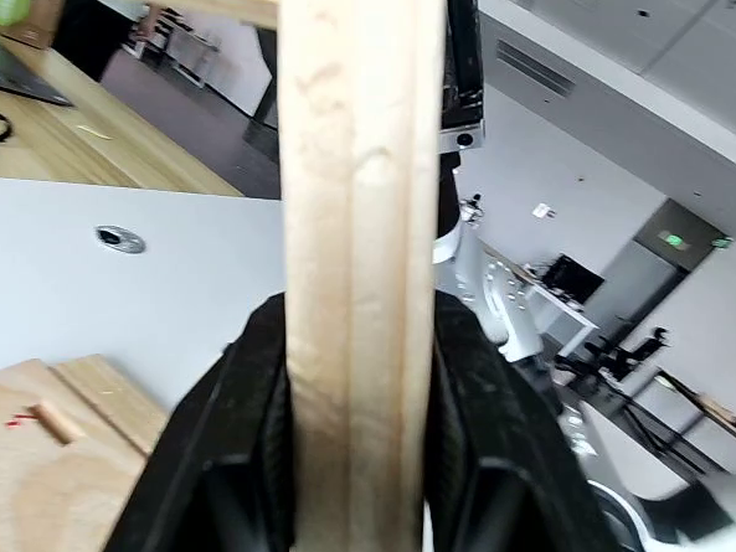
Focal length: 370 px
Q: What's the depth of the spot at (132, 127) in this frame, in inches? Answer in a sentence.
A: The camera is separated from the spot at (132, 127) by 35 inches.
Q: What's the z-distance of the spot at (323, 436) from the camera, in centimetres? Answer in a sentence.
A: The range from the camera to the spot at (323, 436) is 6 centimetres.
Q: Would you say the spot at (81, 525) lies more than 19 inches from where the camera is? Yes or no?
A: no
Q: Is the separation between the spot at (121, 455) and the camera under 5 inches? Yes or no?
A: no
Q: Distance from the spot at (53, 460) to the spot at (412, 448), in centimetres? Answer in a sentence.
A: The estimated distance from the spot at (53, 460) to the spot at (412, 448) is 26 centimetres.
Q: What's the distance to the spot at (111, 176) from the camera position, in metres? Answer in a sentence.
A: Seen from the camera, the spot at (111, 176) lies at a depth of 0.62 metres.
